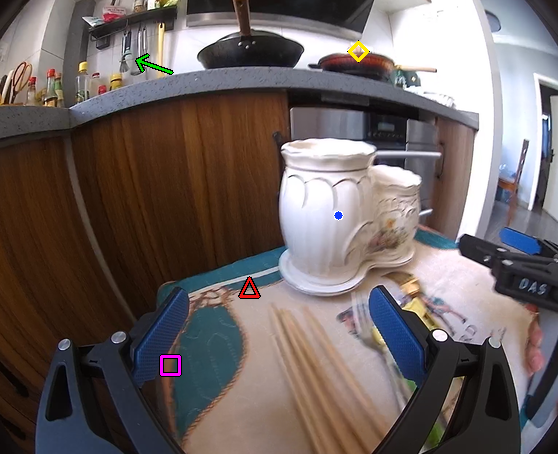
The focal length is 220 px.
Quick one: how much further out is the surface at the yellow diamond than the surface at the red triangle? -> 17.1 inches
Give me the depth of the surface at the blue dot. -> 6.9 inches
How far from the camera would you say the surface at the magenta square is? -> 6.1 inches
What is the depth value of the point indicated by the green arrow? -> 22.9 inches
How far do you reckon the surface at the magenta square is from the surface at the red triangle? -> 4.8 inches
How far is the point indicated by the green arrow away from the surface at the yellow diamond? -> 36.1 inches
